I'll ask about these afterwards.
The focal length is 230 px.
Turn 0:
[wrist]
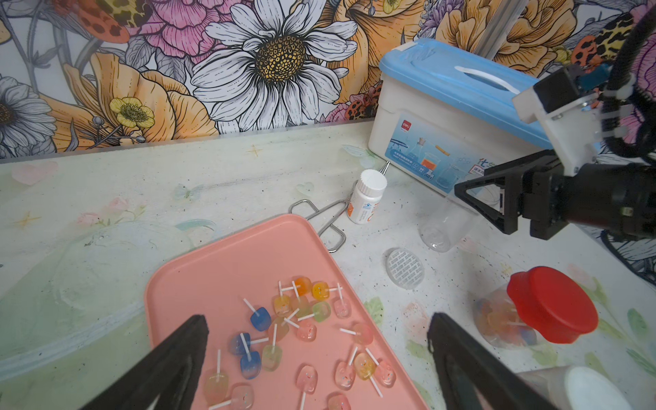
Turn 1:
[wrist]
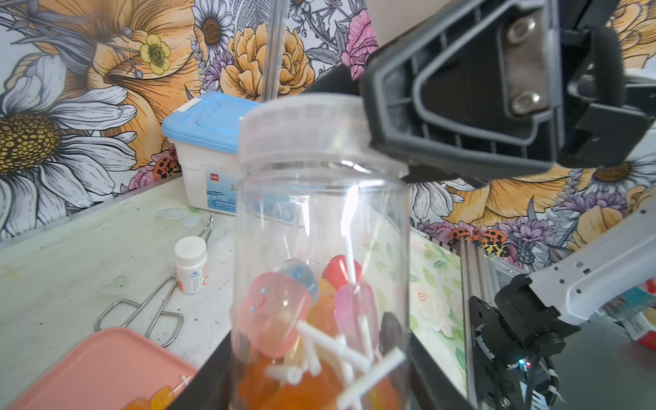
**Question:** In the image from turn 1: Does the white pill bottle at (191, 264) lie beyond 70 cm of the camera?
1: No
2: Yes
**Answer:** 1: No

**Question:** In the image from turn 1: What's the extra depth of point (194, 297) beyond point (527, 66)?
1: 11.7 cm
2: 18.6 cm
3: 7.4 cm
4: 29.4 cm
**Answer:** 4: 29.4 cm

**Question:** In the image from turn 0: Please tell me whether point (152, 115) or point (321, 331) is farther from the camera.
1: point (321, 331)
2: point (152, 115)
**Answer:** 2: point (152, 115)

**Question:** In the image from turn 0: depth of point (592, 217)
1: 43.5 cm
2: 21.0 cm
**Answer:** 2: 21.0 cm

